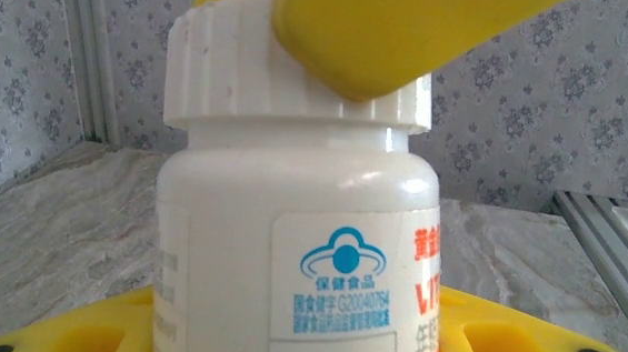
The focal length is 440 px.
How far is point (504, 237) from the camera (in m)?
0.53
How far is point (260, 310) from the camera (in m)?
0.05
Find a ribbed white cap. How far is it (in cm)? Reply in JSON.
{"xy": [229, 70], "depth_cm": 5.5}
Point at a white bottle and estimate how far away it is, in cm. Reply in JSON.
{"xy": [298, 264], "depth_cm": 5.2}
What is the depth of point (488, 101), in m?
0.61
